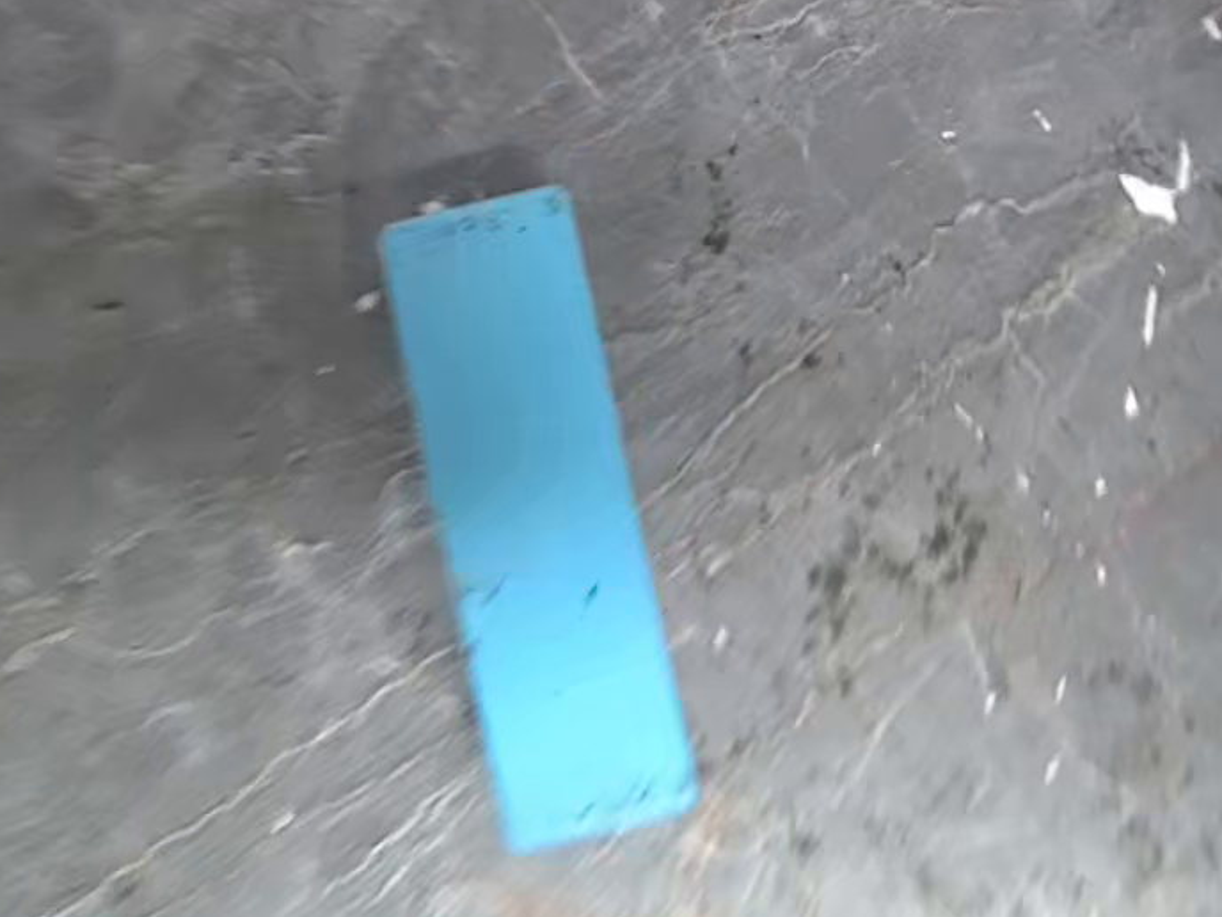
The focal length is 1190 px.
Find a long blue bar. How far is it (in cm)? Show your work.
Pixel: (533, 521)
Edge pixels: (439, 540), (635, 498)
Size in the image = sqrt((635 - 439)^2 + (540 - 498)^2) = 200 px
Physical size ≈ 2.9 cm
Distance from the camera = focal length * physical size / size in the image = 1190 * 2.9 / 200 = 17.3 cm
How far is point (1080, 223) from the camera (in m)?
0.183
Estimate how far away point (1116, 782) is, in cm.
17.9
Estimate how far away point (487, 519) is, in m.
0.171
